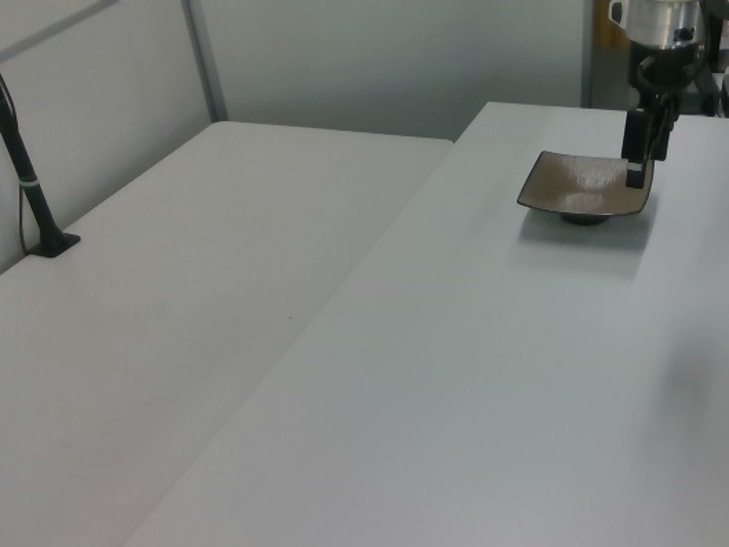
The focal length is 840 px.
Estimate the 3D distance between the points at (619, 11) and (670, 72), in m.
0.105
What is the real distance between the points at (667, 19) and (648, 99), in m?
0.094
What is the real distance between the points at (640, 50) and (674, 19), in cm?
6.2
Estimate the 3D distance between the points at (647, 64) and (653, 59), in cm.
1.5
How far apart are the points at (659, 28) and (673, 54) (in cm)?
4.3
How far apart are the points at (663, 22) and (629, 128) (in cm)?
12.0
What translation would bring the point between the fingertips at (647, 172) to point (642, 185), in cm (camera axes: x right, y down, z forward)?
-1.5, 2.3, -4.2
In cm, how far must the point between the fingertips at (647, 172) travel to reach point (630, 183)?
5.6
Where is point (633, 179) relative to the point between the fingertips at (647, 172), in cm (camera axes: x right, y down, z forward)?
-2.8, 1.7, -4.5
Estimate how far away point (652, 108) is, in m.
0.987
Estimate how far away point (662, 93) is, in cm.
97.7
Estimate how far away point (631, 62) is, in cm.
98.6
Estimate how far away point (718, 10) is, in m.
0.835
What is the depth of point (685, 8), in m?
0.917
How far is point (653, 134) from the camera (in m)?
1.004
